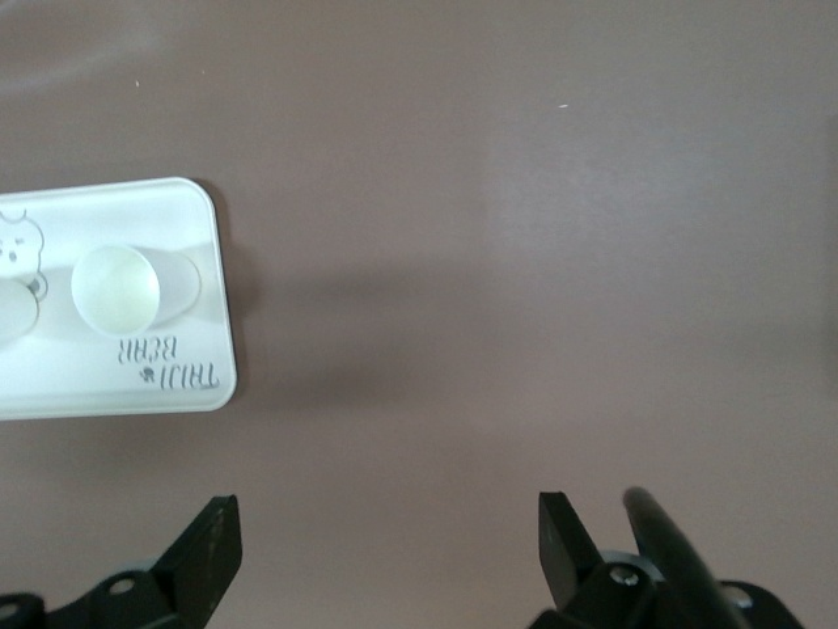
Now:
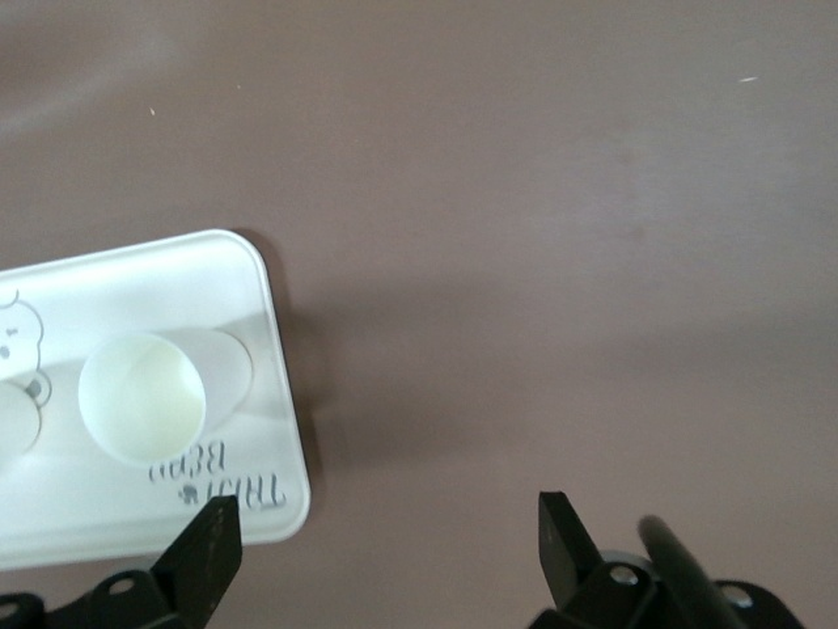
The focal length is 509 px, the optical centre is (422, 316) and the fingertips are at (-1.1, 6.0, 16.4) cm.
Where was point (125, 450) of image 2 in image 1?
[101, 325]
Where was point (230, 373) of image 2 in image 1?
[183, 285]
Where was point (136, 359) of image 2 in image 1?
[116, 264]
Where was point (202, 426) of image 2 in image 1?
[156, 314]
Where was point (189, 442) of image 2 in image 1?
[146, 324]
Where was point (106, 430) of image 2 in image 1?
[89, 310]
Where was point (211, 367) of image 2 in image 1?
[169, 278]
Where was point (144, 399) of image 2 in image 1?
[118, 295]
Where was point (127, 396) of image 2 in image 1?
[107, 289]
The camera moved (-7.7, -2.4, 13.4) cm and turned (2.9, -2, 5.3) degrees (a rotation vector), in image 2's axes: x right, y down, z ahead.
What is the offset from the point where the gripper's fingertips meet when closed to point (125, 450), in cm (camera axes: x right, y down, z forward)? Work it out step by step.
Match in image 1: (101, 325)
Lens distortion: small
Without the rotation = (101, 325) rotated by (-2.9, 2, -5.3) degrees = (128, 379)
Parallax in y = 379 - 450 = -71 px
Pixels from centre = 379 - 316 = 63 px
Depth = (focal length * move down - pixels from centre * move ahead) / parallax = (509 * (-2.4) - 63 * 13.4) / (-71) = (-1221.6 - 844.2) / (-71) = -2065.8 / (-71) = 29.1 cm
Right of the camera ≈ -17.2 cm
Down from the camera ≈ 7.7 cm
Offset = (right, down, depth) - fingertips = (-17.2, 7.7, 29.1) - (-1.1, 6.0, 16.4) = (-16.1, 1.7, 12.7) cm
Between the fingers? no
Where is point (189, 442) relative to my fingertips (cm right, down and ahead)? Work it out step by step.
Match in image 1: (146, 324)
Lens distortion: small
Without the rotation = (146, 324) rotated by (-2.9, 2, -5.3) degrees = (171, 374)
Parallax in y = 374 - 442 = -68 px
Pixels from centre = 374 - 316 = 58 px
Depth = (focal length * move down - pixels from centre * move ahead) / parallax = (509 * (-2.4) - 58 * 13.4) / (-68) = (-1221.6 - 777.2) / (-68) = -1998.8 / (-68) = 29.4 cm
Right of the camera = (x - centre x) * depth / focal length = (189 - 422) * 29.4 / 509 = -13.5 cm
Down from the camera = (y - centre y) * depth / focal length = (442 - 316) * 29.4 / 509 = 7.3 cm
Offset = (right, down, depth) - fingertips = (-13.5, 7.3, 29.4) - (-1.1, 6.0, 16.4) = (-12.4, 1.3, 13.0) cm
Between the fingers? no
